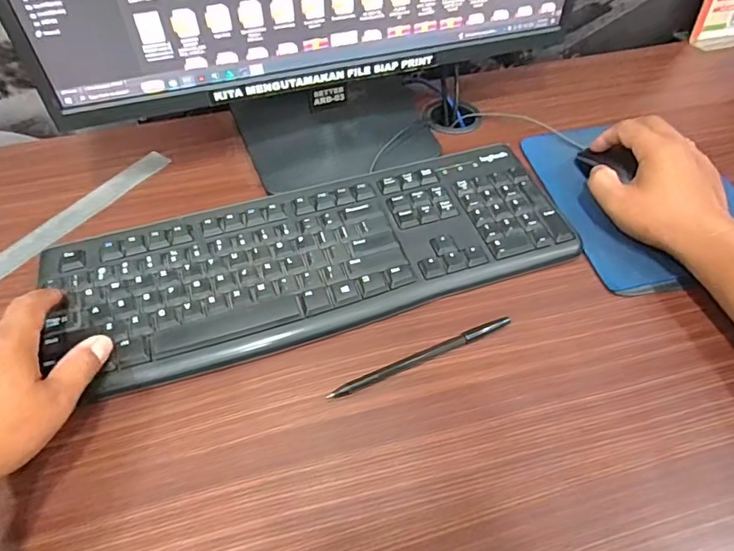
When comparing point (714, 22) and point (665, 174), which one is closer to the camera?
point (665, 174)

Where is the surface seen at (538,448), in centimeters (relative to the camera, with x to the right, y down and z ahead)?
(11.5, 11.7, 34.4)

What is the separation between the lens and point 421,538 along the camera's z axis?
12.06 inches

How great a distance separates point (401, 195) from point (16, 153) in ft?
1.41

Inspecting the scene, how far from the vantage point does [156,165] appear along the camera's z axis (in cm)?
52.8

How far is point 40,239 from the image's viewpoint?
462 millimetres

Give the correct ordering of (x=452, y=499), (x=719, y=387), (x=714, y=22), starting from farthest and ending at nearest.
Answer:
(x=714, y=22) → (x=719, y=387) → (x=452, y=499)

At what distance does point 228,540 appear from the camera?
0.31 m

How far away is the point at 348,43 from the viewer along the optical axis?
46.8 centimetres

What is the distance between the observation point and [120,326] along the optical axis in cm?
38.0

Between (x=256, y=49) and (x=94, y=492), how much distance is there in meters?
0.36

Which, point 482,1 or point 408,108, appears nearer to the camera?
point 482,1

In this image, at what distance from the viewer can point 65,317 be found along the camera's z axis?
38.5 cm

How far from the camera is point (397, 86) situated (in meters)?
0.61

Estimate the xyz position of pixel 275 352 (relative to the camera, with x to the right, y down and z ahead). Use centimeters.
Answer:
(-6.9, 5.8, 38.3)

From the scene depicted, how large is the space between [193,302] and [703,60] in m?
0.71

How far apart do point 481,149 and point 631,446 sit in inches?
11.90

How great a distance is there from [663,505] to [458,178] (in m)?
0.30

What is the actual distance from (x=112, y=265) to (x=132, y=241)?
0.03 m

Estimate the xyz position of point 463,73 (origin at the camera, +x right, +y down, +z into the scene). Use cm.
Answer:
(12.6, -26.3, 66.3)

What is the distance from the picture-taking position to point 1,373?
285 millimetres

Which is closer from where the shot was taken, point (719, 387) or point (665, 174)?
point (719, 387)

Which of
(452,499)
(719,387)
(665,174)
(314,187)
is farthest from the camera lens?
(314,187)
